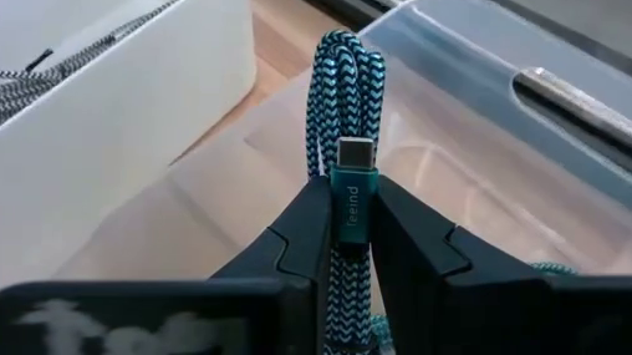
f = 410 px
How deep is the white bin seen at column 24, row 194 relative to the fingertips, in the gripper's pointing direction?
approx. 0.026 m
Where does the white bin sit laterally compared with the fingertips?
0.113 m to the left
